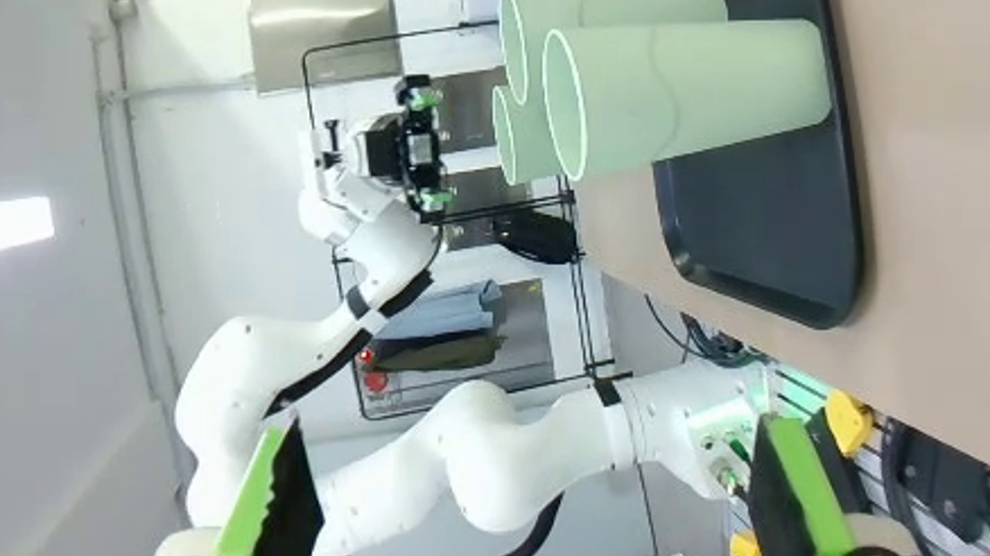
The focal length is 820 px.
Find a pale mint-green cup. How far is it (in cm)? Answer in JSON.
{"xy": [638, 98], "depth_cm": 42.1}
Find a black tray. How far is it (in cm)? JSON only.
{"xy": [760, 213], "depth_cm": 58.3}
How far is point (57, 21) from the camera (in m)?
3.37
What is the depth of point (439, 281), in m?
4.36
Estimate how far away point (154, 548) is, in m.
3.50
